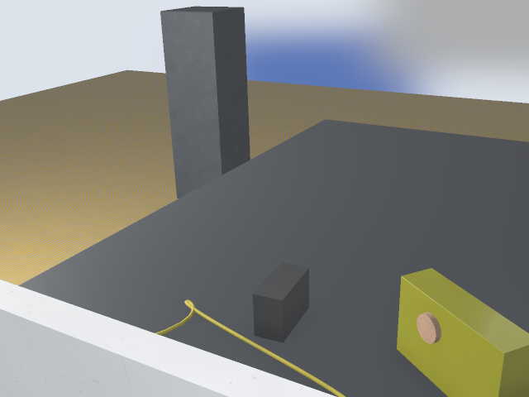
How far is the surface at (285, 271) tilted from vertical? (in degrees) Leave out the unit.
90
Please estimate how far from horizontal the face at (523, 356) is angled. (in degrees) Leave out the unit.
90
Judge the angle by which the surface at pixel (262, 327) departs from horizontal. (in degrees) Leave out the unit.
90
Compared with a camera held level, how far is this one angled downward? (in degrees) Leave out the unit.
22
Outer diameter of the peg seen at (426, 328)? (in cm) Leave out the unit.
4
